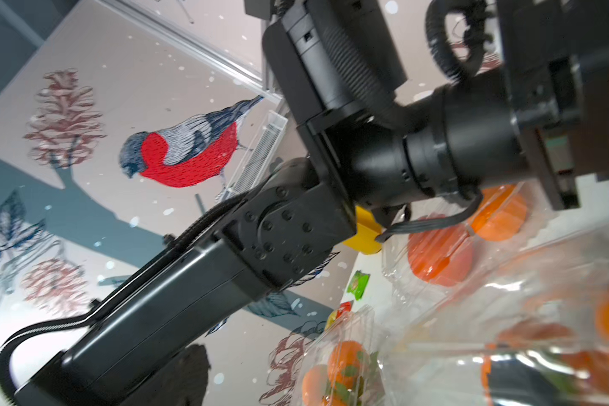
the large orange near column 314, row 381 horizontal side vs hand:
left
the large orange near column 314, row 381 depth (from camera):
388mm
